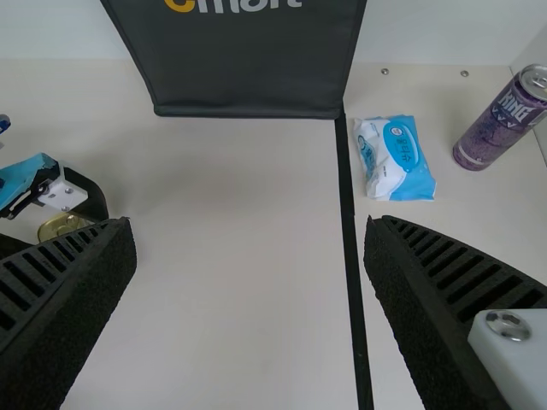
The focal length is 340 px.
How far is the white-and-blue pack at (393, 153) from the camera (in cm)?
48.6
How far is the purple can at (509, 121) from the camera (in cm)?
40.0
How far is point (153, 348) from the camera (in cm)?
39.3
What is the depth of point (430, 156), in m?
0.513
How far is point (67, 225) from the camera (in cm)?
41.3
